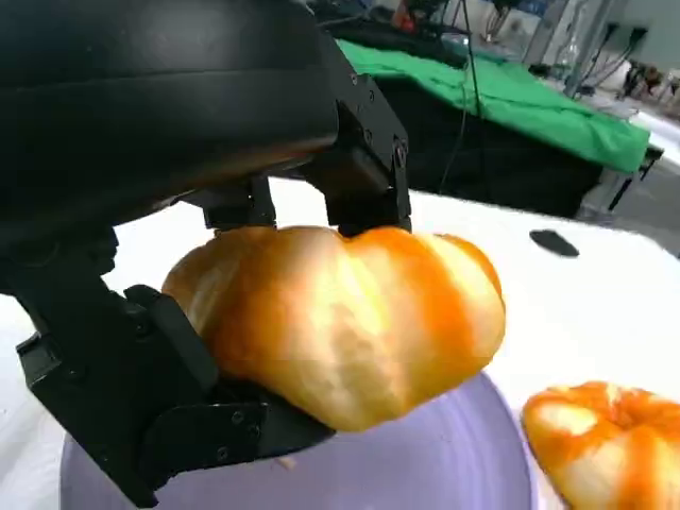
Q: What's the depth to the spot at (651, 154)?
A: roughly 73.1 cm
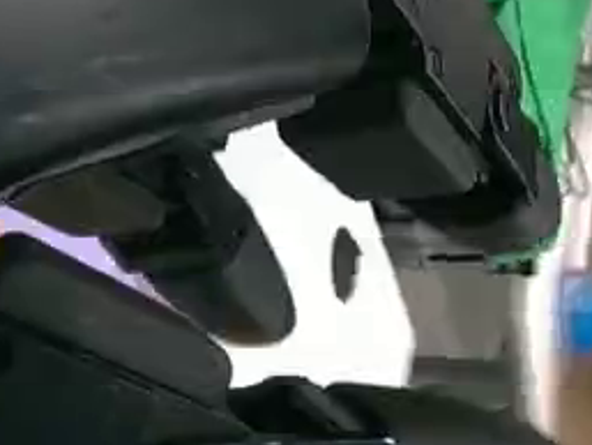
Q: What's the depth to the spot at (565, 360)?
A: roughly 142.7 cm
